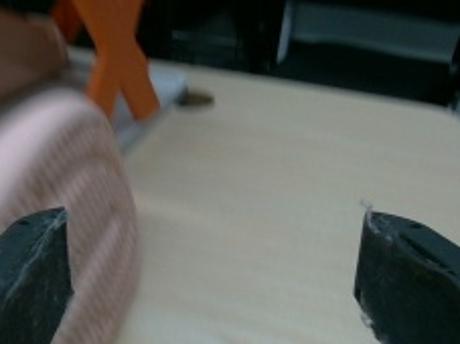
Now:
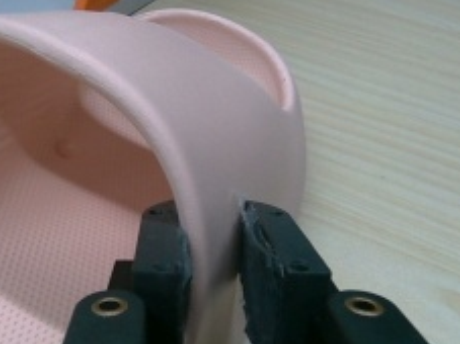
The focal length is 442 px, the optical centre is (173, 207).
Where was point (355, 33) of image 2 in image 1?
[298, 164]
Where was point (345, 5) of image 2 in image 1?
[284, 137]
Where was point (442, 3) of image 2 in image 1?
[361, 125]
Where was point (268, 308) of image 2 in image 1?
on the gripper
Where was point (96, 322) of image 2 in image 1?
on the gripper
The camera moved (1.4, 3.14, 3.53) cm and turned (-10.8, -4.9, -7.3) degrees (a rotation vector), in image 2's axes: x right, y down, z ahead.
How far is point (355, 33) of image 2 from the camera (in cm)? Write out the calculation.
Match in image 1: (298, 164)
Lens distortion: small
Without the rotation = (298, 164) rotated by (10.8, 4.9, 7.3) degrees = (355, 95)
Parallax in y = 95 − 33 = 62 px
Pixels from centre = 95 − 207 = -112 px
Depth = (focal length × move down − pixels from centre × move ahead) ÷ parallax = (442 × 3.14 − (-112) × 3.53) ÷ 62 = (1387.88 − (-395.36)) ÷ 62 = 1783.24 ÷ 62 = 28.8 cm
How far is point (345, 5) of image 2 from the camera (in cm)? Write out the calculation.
Match in image 1: (284, 137)
Lens distortion: small
Without the rotation = (284, 137) rotated by (10.8, 4.9, 7.3) degrees = (346, 64)
Parallax in y = 64 − 5 = 59 px
Pixels from centre = 64 − 207 = -143 px
Depth = (focal length × move down − pixels from centre × move ahead) ÷ parallax = (442 × 3.14 − (-143) × 3.53) ÷ 59 = (1387.88 − (-504.79)) ÷ 59 = 1892.67 ÷ 59 = 32.1 cm
